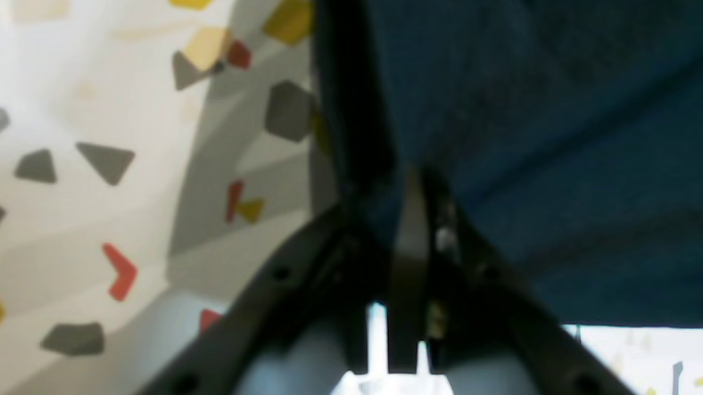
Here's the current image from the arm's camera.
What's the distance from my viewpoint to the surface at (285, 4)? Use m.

0.13 meters.

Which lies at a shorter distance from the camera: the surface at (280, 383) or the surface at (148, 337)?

The surface at (280, 383).

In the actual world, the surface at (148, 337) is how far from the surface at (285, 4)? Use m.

0.09 meters.

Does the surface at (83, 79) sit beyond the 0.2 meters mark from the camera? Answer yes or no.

No.

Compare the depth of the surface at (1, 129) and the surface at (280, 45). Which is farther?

The surface at (280, 45).

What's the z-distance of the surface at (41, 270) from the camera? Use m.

0.10 meters.

